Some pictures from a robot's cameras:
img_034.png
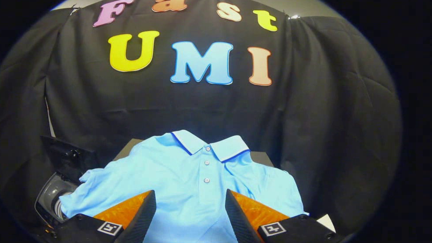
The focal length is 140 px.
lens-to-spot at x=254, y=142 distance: 100.3 cm.
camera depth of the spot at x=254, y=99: 88.6 cm.
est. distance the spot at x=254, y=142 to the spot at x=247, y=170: 82.2 cm.
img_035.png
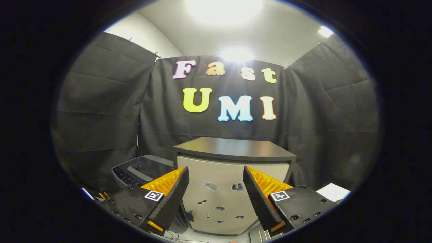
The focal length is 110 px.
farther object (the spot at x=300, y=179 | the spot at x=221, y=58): The spot at x=221, y=58.
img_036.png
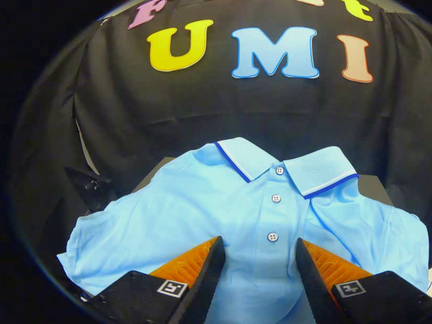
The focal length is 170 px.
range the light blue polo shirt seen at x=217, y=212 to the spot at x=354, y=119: 78.9 cm.
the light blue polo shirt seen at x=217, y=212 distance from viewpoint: 16.0 cm.
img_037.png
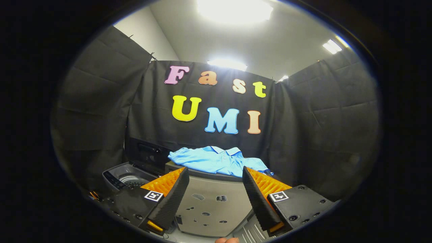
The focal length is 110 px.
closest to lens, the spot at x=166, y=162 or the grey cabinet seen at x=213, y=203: The grey cabinet seen at x=213, y=203.
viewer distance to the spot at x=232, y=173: 31.8 cm.
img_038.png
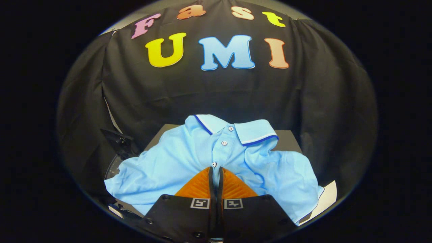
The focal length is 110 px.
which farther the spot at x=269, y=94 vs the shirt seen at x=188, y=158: The spot at x=269, y=94.
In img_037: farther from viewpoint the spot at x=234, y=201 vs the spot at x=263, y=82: The spot at x=263, y=82.
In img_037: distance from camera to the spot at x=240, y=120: 118.7 cm.
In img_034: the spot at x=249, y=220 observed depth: 8.2 cm.
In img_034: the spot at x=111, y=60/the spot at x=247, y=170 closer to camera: The spot at x=247, y=170.
